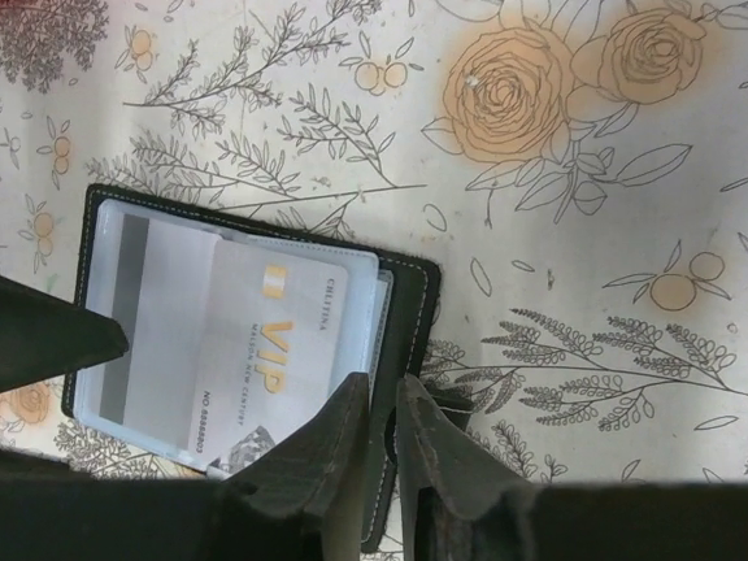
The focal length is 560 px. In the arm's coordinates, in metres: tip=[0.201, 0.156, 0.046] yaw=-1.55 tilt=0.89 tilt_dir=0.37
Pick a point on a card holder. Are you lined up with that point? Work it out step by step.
Card holder: at (414, 273)
Spot straight below the gripper: (434, 365)
Gap right in the picture: about -0.004 m
Gap up in the picture: about 0.031 m
Picture right, in the arm's axes = (cos(yaw), sin(yaw)) = (cos(-1.55), sin(-1.55)) = (0.021, -1.000)
Picture up, in the arm's axes = (-sin(yaw), cos(yaw)) = (1.000, 0.021)
Move = gap right * picture right + gap up * picture up = -0.004 * (0.021, -1.000) + 0.031 * (1.000, 0.021) = (0.031, 0.005) m
New position = tip + move = (0.201, 0.156) + (0.031, 0.005) = (0.232, 0.161) m
Length of the move = sqrt(0.031^2 + 0.005^2) = 0.031 m
Lined up (within 0.02 m)? 0.031 >= 0.02, so no
